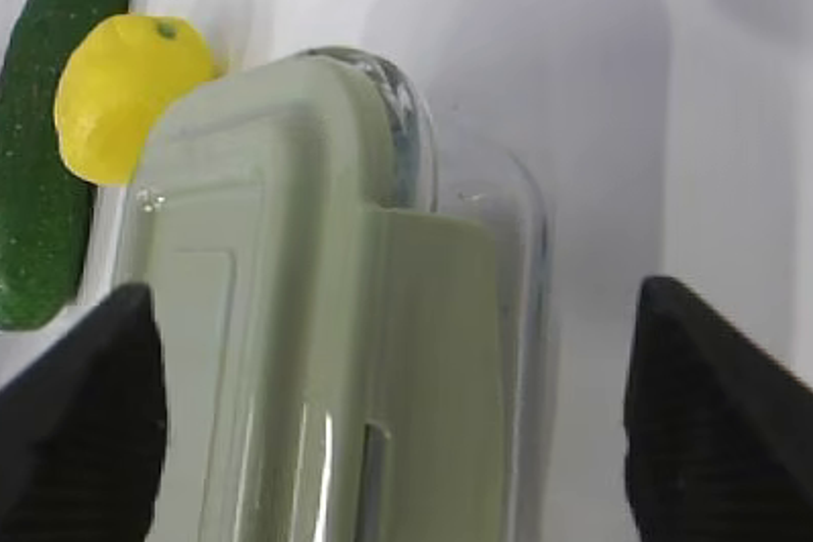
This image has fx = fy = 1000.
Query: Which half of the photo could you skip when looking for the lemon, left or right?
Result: Right.
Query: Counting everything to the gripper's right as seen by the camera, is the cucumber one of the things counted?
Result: No.
